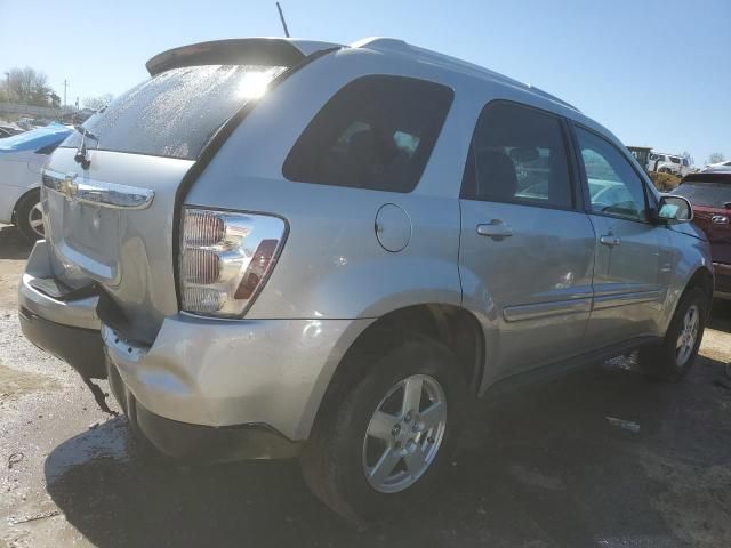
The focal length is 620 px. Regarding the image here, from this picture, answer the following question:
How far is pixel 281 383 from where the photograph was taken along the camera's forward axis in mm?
2020

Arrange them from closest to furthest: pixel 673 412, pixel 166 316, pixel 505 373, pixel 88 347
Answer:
pixel 166 316 < pixel 88 347 < pixel 505 373 < pixel 673 412

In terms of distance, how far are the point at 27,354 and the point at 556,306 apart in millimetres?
3455

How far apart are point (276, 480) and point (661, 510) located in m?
1.81

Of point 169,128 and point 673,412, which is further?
point 673,412

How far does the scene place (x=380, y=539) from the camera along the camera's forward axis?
8.20 feet

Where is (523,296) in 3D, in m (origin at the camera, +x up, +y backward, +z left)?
(-0.10, -2.88, -0.73)

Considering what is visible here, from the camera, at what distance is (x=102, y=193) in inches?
88.3

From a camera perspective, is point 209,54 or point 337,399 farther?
point 209,54

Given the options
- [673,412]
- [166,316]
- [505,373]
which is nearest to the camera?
[166,316]

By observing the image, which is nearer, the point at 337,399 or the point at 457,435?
the point at 337,399

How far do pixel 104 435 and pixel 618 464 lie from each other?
2.73 meters

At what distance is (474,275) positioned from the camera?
102 inches

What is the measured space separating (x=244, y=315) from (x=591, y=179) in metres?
2.37

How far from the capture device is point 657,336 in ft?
14.4

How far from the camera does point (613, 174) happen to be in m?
3.85

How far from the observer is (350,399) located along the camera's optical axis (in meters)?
2.24

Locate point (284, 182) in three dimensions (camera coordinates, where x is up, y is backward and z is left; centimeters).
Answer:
(30, -204, 27)

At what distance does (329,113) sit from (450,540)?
1.76 meters

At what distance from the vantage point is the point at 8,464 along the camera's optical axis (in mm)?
2834

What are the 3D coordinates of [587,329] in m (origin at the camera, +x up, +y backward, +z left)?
(-0.31, -3.50, -1.26)

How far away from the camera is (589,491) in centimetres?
302

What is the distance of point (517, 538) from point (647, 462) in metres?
1.23
